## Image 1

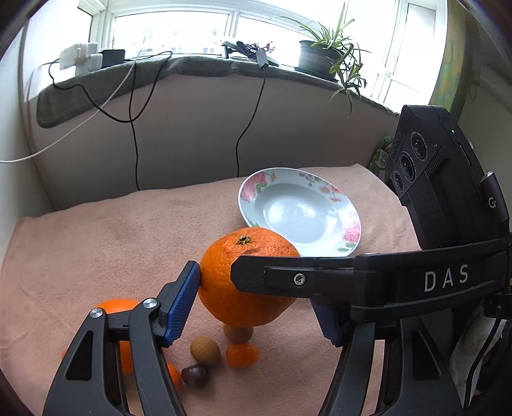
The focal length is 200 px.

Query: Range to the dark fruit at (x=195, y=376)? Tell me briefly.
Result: Roughly 11 cm.
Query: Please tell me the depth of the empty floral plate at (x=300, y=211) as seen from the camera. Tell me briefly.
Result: Approximately 30 cm.
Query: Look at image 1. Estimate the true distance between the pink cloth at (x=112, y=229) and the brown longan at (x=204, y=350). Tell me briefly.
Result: Straight line: 19 cm.
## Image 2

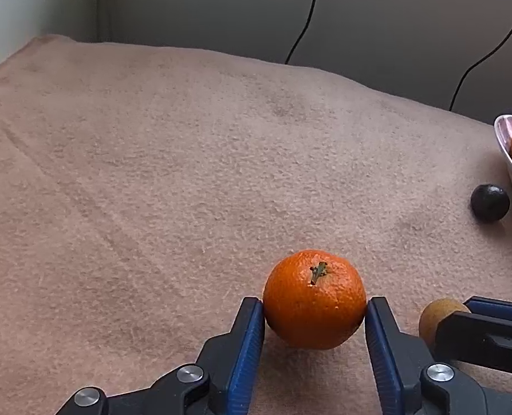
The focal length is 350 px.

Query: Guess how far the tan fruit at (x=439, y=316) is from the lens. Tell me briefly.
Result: About 12 cm.
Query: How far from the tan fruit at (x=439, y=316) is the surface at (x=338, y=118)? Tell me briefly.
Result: Around 16 cm.
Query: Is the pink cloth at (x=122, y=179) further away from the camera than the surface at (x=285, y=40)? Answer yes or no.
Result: no
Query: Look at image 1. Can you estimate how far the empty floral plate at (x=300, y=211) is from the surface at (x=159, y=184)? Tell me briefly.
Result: Close to 32 cm.
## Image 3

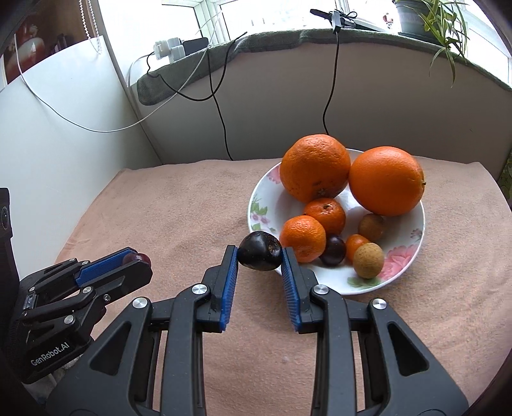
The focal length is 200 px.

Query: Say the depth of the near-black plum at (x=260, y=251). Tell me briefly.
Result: About 11 cm.
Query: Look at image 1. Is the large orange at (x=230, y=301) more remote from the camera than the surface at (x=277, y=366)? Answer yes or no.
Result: no
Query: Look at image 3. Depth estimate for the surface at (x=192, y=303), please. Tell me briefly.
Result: 7 cm or so.
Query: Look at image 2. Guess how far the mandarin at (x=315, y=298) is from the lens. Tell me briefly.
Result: Close to 11 cm.
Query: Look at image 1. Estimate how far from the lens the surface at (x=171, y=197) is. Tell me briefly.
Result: Close to 27 cm.
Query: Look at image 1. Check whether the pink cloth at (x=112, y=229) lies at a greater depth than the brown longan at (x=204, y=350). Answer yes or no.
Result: yes
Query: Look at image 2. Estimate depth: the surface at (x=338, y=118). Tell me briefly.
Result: Maybe 24 cm.
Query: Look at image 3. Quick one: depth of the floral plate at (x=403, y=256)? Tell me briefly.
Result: 12 cm or so.
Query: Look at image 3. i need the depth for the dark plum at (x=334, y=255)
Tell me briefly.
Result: Approximately 15 cm.
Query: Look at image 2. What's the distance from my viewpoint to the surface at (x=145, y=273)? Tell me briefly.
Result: Approximately 14 cm.
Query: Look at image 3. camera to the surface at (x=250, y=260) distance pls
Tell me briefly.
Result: 11 cm, roughly.
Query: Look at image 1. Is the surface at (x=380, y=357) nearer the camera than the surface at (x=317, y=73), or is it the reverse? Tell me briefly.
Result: The surface at (x=380, y=357).
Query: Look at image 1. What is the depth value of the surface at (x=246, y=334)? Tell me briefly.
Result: Close to 15 cm.
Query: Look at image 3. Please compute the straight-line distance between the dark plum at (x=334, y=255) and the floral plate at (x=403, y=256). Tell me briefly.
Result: That's roughly 6 cm.
